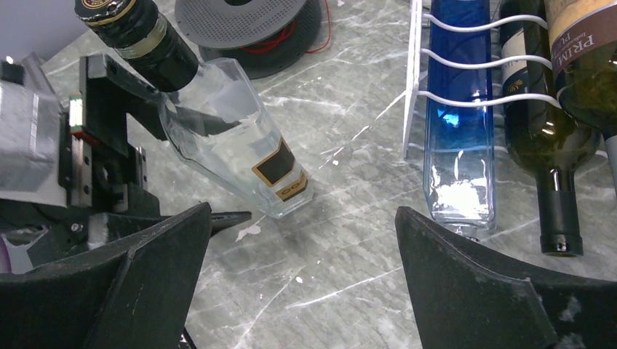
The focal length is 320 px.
Operator: In a left-right flipped copy of this image, is the gripper to the left or right of the spool at (232,27)?
Robot: left
Operator: If you're looking at the wine bottle at (581,18) in the image and want to look at the spool at (232,27) next, which way do you shift your gaze, left or right?
Robot: left
Operator: To stretch a string straight from the camera to one object, which needs the longer string, the wine bottle at (581,18) or the spool at (232,27)?
Robot: the spool
